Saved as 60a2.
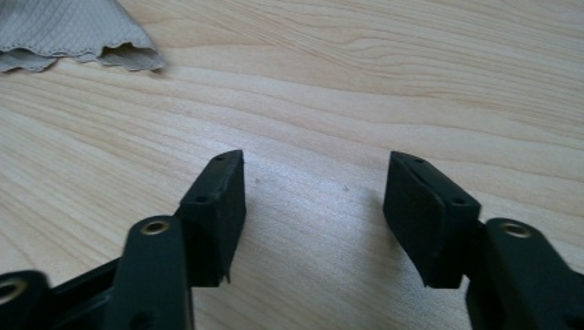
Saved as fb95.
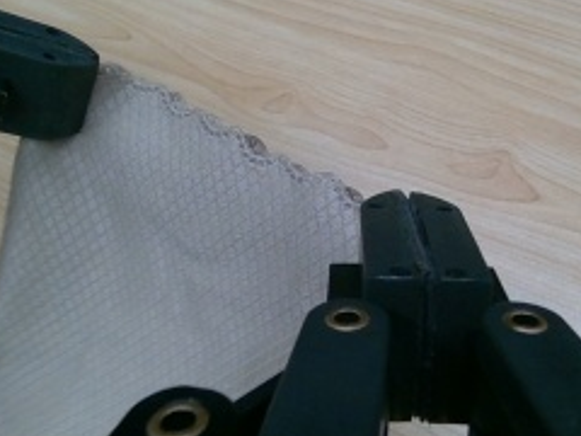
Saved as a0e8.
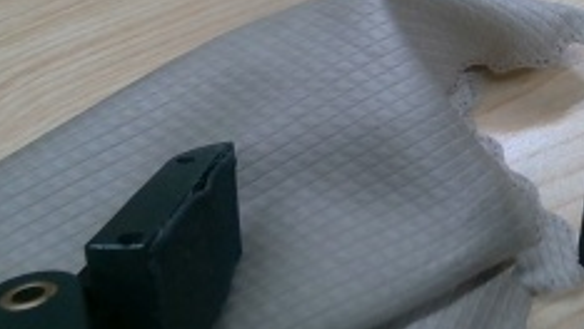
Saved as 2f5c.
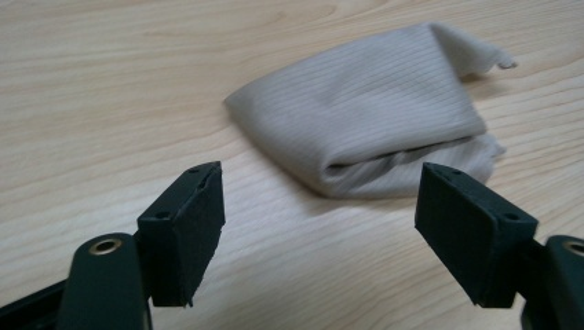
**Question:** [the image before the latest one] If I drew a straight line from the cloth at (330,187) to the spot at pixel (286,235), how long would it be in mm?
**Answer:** 14mm

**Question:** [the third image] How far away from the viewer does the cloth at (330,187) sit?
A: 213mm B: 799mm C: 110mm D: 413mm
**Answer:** C: 110mm

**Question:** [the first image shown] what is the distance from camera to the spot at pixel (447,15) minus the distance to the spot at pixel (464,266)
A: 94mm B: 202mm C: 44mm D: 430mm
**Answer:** A: 94mm

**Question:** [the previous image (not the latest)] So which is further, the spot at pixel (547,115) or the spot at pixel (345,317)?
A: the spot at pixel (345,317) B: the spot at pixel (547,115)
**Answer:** B: the spot at pixel (547,115)

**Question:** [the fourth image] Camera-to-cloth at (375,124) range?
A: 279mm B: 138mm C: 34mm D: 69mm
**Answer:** B: 138mm

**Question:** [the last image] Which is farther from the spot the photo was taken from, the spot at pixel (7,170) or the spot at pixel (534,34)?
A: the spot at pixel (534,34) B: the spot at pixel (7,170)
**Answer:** A: the spot at pixel (534,34)

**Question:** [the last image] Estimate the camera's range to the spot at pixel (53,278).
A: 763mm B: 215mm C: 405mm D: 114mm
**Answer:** D: 114mm

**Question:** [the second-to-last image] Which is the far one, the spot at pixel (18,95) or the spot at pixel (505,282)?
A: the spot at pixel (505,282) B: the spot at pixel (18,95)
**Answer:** B: the spot at pixel (18,95)

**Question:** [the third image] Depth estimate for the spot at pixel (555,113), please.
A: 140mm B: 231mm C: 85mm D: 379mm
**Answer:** A: 140mm

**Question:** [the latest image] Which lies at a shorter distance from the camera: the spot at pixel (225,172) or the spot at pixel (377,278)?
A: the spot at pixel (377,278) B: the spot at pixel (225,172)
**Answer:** A: the spot at pixel (377,278)

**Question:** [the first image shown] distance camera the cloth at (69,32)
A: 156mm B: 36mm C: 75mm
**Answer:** A: 156mm

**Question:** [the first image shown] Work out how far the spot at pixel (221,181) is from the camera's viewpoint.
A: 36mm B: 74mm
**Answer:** B: 74mm

